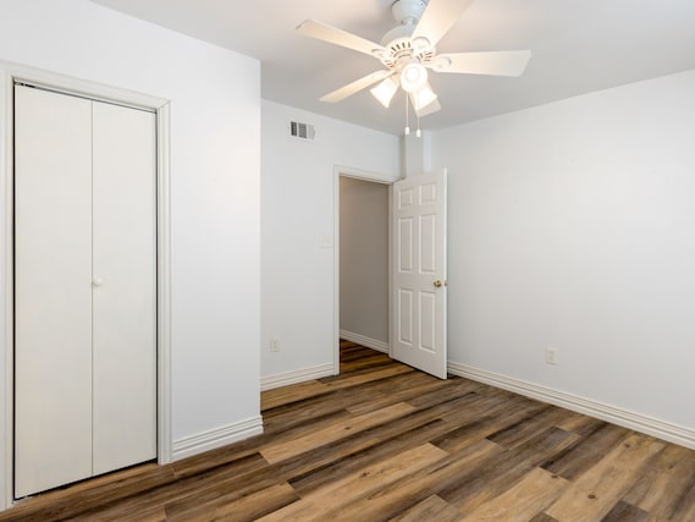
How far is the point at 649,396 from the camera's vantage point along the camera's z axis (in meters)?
2.61

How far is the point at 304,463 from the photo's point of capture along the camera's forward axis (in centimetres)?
219

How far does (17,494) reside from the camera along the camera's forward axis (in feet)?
6.04

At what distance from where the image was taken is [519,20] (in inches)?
76.8

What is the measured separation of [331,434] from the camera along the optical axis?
8.34 feet

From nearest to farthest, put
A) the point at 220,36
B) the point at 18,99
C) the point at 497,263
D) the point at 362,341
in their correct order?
the point at 18,99, the point at 220,36, the point at 497,263, the point at 362,341

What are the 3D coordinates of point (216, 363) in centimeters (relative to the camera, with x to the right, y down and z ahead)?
(-81, 64, 238)

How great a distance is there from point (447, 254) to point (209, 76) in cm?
265

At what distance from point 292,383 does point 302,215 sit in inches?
60.4

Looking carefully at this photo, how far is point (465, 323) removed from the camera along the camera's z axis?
3.75 m

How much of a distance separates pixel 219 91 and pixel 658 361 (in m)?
3.39

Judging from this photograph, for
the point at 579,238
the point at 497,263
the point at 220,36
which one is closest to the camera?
the point at 220,36

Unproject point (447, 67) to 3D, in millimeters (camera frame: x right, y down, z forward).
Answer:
(464, -891, 1757)

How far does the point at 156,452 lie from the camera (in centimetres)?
221

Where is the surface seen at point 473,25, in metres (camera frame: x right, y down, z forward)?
(0.66, -1.23, 1.99)

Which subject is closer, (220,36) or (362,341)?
(220,36)

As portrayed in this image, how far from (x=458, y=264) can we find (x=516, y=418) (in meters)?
1.51

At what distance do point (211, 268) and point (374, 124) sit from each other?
2.30 m

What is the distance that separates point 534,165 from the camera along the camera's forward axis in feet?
10.5

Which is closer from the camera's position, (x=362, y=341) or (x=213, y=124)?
(x=213, y=124)

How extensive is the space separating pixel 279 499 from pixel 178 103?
2194 mm

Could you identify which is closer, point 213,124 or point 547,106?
point 213,124

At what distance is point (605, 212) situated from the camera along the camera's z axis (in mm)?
2811
